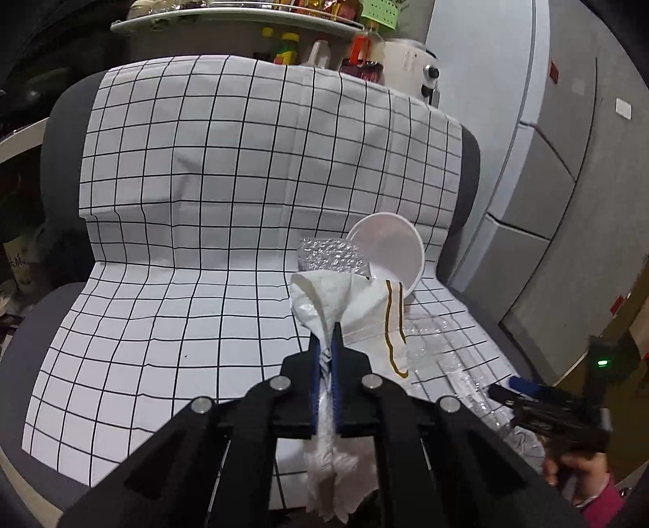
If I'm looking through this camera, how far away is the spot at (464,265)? approx. 613 millimetres
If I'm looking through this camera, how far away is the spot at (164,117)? approx. 244 millimetres
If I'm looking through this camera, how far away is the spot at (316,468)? approx. 84 millimetres
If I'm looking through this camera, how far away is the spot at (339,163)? approx. 364 millimetres
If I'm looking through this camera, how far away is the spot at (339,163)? approx. 364 millimetres
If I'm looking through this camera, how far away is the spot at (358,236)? approx. 435 millimetres
